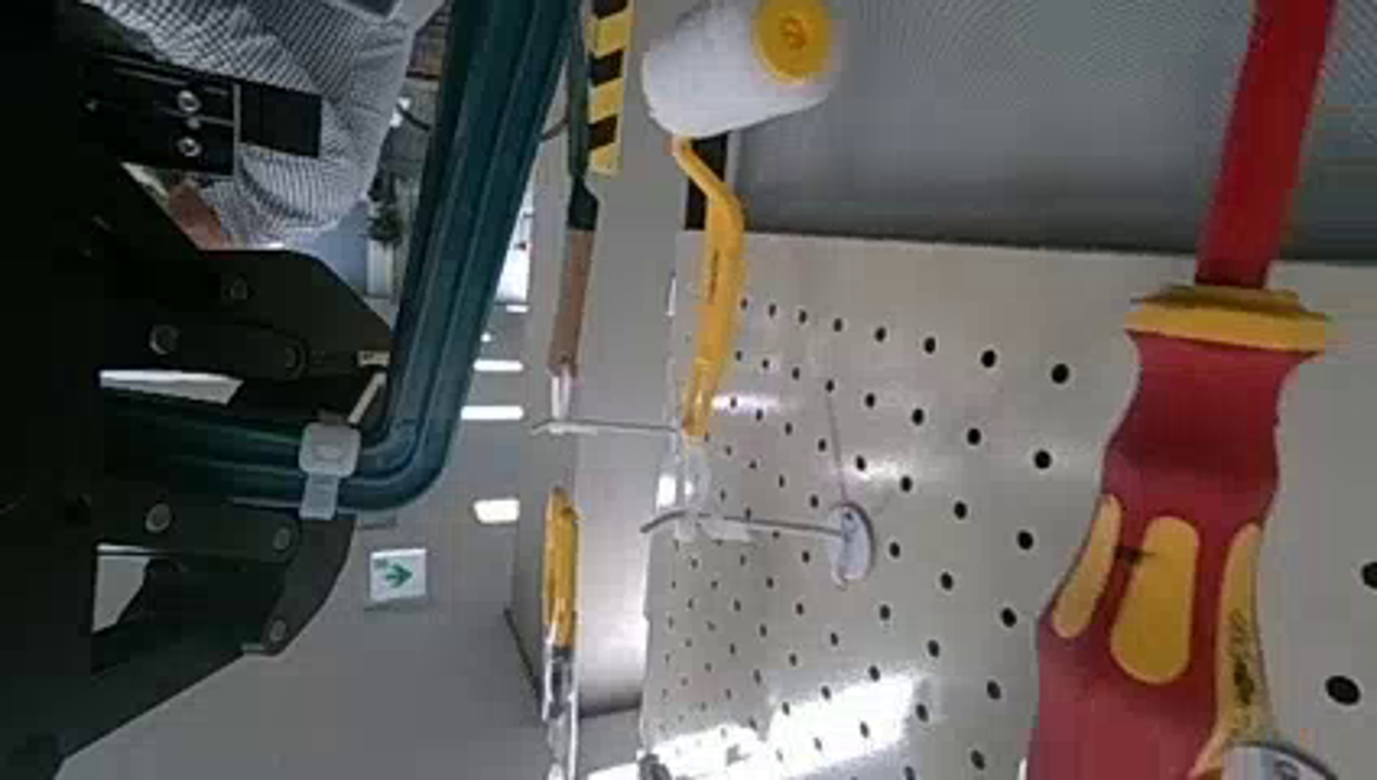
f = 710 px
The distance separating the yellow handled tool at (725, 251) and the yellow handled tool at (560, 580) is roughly 26.0 centimetres.
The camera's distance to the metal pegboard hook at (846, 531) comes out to 31.8 centimetres.
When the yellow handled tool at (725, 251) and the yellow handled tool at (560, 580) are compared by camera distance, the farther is the yellow handled tool at (560, 580).
